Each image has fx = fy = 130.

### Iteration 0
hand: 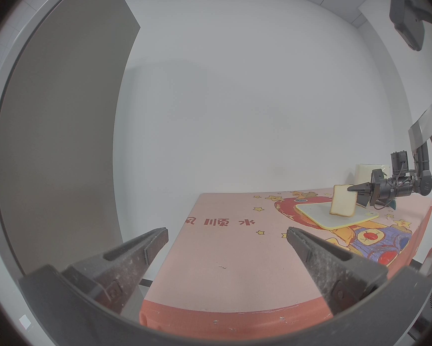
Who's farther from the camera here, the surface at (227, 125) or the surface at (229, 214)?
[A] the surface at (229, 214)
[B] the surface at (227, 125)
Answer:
[B] the surface at (227, 125)
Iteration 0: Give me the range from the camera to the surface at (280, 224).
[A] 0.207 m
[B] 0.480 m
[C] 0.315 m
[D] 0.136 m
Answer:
[C] 0.315 m
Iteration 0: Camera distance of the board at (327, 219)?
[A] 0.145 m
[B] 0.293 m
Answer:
[B] 0.293 m

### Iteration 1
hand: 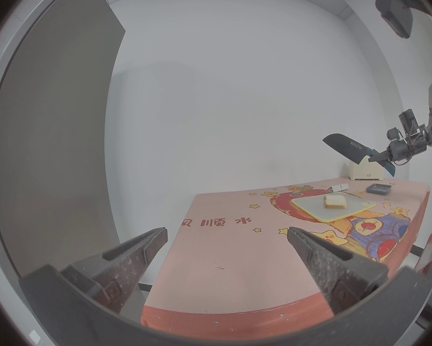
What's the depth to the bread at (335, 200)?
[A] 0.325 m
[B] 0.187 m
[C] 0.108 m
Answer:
[A] 0.325 m
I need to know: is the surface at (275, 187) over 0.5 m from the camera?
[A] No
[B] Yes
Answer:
[B] Yes
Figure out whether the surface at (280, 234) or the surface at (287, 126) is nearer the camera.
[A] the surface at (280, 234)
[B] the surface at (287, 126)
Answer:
[A] the surface at (280, 234)
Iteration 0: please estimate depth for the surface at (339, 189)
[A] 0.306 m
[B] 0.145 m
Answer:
[A] 0.306 m
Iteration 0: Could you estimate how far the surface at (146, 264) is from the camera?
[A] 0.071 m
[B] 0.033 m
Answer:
[A] 0.071 m
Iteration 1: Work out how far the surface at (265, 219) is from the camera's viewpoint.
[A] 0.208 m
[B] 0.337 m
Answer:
[B] 0.337 m
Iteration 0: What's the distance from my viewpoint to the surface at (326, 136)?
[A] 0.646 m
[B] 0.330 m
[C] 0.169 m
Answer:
[A] 0.646 m
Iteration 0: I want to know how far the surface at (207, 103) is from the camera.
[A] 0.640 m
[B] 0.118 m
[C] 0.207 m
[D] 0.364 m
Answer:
[A] 0.640 m
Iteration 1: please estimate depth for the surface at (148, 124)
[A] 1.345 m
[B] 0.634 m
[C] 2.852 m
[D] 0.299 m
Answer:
[B] 0.634 m
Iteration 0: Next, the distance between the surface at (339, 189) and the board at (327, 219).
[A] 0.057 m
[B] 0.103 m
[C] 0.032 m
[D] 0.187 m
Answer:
[B] 0.103 m
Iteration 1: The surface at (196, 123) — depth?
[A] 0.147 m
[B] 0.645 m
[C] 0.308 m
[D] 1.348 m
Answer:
[B] 0.645 m
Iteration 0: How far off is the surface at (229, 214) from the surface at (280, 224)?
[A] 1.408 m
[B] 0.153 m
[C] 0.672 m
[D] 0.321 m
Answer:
[B] 0.153 m
